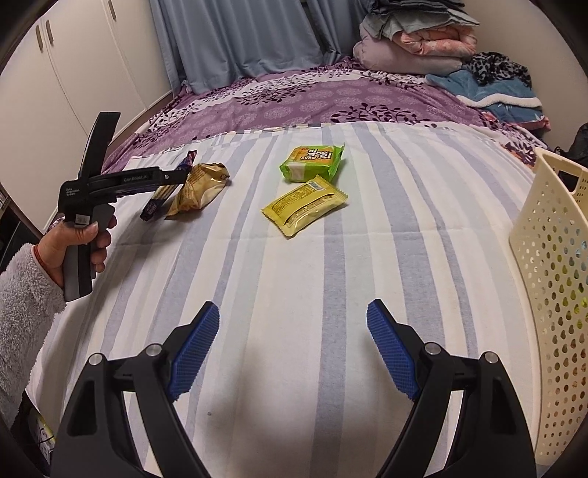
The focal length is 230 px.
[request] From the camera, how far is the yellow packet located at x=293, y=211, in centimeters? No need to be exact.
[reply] 22 cm
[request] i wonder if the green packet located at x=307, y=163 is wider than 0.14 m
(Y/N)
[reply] N
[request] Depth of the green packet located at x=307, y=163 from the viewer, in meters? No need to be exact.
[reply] 0.26 m
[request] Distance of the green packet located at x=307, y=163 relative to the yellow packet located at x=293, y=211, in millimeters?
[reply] 72 mm
